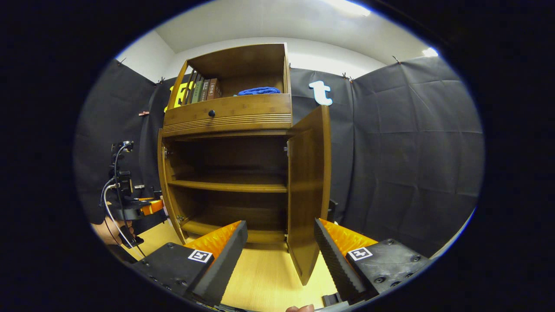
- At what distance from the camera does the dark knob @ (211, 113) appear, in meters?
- The dark knob @ (211, 113) sits about 0.434 meters away.
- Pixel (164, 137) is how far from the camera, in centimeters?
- About 44.3 centimeters.
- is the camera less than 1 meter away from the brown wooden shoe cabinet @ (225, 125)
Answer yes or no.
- Yes.
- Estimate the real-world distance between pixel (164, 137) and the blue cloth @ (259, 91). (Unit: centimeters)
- That's roughly 47.3 centimeters.
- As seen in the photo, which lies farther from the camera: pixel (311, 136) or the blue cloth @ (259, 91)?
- The blue cloth @ (259, 91) is farther.
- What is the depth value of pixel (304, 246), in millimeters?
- Its depth is about 263 millimeters.
